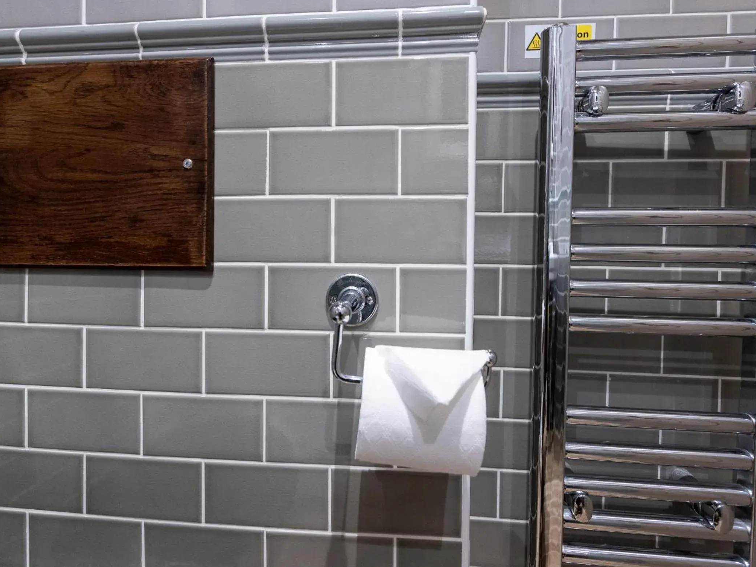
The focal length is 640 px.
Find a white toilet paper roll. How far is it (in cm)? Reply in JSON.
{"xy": [422, 409], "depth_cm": 62.9}
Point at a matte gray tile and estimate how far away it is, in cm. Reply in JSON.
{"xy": [400, 91], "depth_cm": 70.4}
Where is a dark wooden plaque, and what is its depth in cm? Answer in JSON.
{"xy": [88, 164], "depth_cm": 73.7}
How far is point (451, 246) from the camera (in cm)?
70.1
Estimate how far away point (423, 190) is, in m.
0.70
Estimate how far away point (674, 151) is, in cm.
80.2
